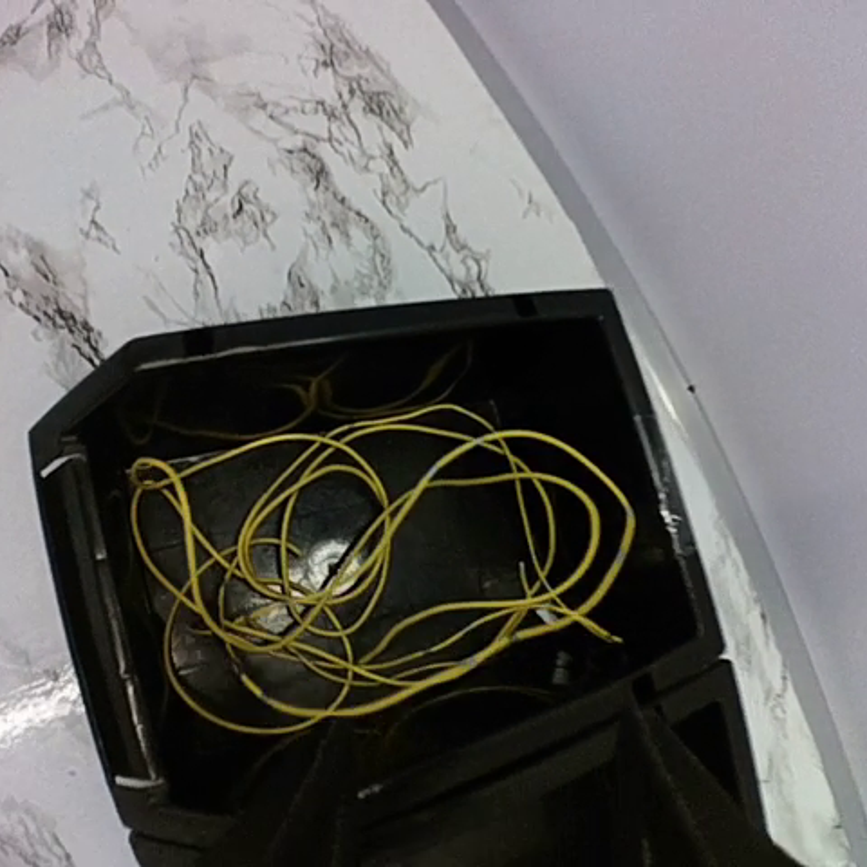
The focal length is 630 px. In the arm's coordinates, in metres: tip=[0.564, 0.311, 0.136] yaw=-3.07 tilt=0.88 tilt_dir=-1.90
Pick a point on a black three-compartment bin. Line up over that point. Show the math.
Black three-compartment bin: at (537, 362)
Going straight down, the gripper lands at: (340, 688)
Error right in the image ≈ 0.052 m
Error up in the image ≈ 0.107 m
Image right, in the arm's axes = (cos(yaw), sin(yaw)) = (cos(-3.07), sin(-3.07)) = (-0.997, -0.072)
Image up, in the arm's axes = (-sin(yaw), cos(yaw)) = (0.072, -0.997)
Move = error right × image right + error up × image up = 0.052 × (-0.997, -0.072) + 0.107 × (0.072, -0.997) = (-0.044, -0.110) m
New position = tip + move = (0.564, 0.311) + (-0.044, -0.110) = (0.520, 0.201) m
Length of the move = √((-0.044)² + (-0.110)²) = 0.118 m
Lined up already (within 0.02 m)? 0.118 ≥ 0.02, so no
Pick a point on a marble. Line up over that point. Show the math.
Marble: at (143, 167)
Going straight down, the gripper lands at: (340, 688)
Error right in the image ≈ -0.099 m
Error up in the image ≈ 0.195 m
Image right, in the arm's axes = (cos(yaw), sin(yaw)) = (cos(-3.07), sin(-3.07)) = (-0.997, -0.072)
Image up, in the arm's axes = (-sin(yaw), cos(yaw)) = (0.072, -0.997)
Move = error right × image right + error up × image up = -0.099 × (-0.997, -0.072) + 0.195 × (0.072, -0.997) = (0.113, -0.187) m
New position = tip + move = (0.564, 0.311) + (0.113, -0.187) = (0.677, 0.124) m
Length of the move = √(0.113² + (-0.187)²) = 0.218 m
Lined up already (within 0.02 m)? 0.218 ≥ 0.02, so no
